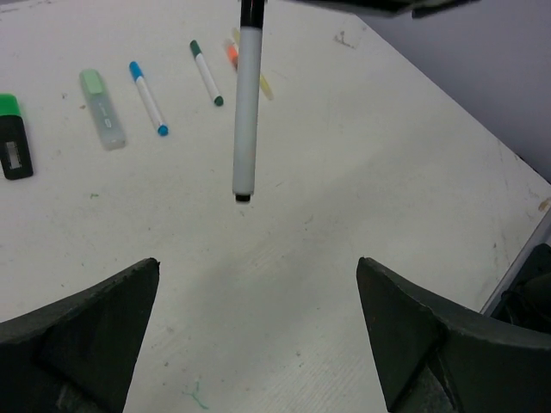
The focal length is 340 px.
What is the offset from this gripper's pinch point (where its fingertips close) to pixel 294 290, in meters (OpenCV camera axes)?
(0.023, 0.062, 0.210)

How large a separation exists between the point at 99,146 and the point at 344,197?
0.300 m

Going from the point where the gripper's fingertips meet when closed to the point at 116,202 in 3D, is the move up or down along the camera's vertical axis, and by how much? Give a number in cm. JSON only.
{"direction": "up", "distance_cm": 3.1}

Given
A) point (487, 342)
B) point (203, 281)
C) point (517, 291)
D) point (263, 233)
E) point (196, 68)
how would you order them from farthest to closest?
point (196, 68) > point (517, 291) > point (263, 233) > point (203, 281) > point (487, 342)

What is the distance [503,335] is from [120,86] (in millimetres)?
477

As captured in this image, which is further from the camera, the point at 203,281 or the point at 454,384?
the point at 203,281

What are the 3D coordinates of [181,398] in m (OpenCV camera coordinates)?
(-0.086, 0.164, 0.287)

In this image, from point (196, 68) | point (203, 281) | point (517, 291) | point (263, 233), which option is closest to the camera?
point (203, 281)

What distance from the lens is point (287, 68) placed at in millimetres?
527

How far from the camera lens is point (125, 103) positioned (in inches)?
16.43

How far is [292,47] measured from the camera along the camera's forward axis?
554 millimetres

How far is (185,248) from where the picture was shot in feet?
1.150

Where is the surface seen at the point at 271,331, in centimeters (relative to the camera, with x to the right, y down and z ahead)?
(-0.9, 12.1, 33.2)

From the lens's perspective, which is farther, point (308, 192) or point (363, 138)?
point (363, 138)

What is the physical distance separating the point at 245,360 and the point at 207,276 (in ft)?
0.292

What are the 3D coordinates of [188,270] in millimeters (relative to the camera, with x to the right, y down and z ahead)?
(-94, 62, 340)

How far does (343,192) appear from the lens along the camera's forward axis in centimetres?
43.7

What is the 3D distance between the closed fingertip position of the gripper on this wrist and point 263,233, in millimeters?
233

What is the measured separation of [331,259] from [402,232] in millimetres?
110

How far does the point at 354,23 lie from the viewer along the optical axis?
0.639m

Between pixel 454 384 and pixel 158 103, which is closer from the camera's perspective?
pixel 454 384

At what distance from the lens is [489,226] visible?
474 millimetres

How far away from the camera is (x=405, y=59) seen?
2.057ft

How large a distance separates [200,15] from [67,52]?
0.210 m

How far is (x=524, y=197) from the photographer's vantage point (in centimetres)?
52.4

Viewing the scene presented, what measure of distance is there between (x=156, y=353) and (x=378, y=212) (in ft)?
0.990

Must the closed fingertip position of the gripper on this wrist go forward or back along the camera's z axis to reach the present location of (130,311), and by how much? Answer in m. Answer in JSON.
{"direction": "back", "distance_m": 0.030}
